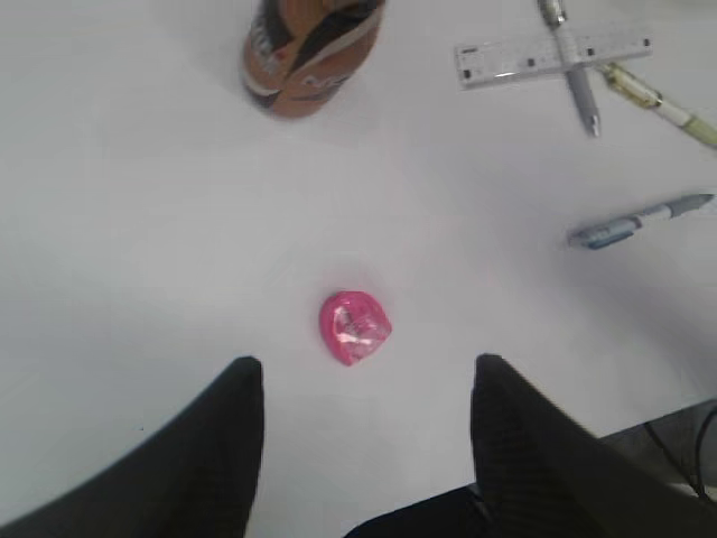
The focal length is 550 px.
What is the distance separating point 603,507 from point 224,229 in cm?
26.9

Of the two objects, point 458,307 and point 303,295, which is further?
point 458,307

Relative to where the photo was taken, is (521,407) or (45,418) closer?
(521,407)

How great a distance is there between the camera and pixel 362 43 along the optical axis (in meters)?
0.25

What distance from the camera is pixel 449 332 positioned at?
0.36 metres

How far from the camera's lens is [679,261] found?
43.2cm

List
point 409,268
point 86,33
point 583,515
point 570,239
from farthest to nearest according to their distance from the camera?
point 570,239 > point 409,268 > point 86,33 > point 583,515

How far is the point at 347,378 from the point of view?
0.33m

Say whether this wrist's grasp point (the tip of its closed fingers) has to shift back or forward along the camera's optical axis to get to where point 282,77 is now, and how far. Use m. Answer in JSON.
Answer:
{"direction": "forward", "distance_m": 0.155}

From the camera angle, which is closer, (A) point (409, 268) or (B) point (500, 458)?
(B) point (500, 458)

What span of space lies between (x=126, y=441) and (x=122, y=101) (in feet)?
0.58

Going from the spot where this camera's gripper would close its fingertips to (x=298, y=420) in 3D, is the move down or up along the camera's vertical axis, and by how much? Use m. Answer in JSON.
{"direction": "down", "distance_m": 0.066}

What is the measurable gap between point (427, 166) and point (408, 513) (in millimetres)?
219

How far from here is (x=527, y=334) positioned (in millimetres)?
378

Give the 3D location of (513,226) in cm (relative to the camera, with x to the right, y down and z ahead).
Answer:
(10.6, -1.6, 38.1)

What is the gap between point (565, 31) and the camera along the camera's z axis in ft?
1.30

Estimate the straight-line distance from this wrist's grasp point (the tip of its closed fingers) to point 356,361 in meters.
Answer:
0.20

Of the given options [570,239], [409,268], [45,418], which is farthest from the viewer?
[570,239]

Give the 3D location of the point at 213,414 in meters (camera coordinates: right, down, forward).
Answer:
(-0.024, 0.027, 0.092)

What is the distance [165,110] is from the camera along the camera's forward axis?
0.999ft

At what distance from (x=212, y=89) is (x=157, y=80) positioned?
0.095 feet

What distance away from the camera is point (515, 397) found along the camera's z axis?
97 mm

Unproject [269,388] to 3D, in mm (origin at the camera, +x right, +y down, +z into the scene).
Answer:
(-51, 78, 312)

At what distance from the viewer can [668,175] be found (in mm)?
435

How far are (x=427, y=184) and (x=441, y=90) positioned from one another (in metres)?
0.07

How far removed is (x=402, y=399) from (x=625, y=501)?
28.1 centimetres

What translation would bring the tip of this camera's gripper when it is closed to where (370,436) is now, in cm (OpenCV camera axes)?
(0.4, 8.0, 21.1)
